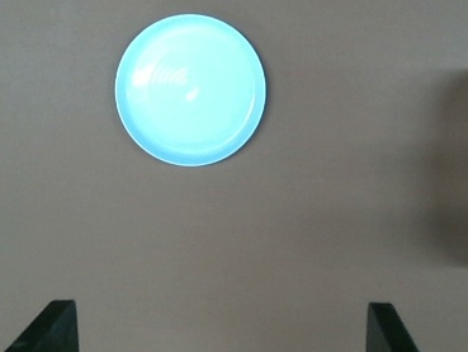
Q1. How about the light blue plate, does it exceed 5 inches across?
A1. yes

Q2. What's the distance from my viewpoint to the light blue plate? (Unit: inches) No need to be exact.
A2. about 24 inches

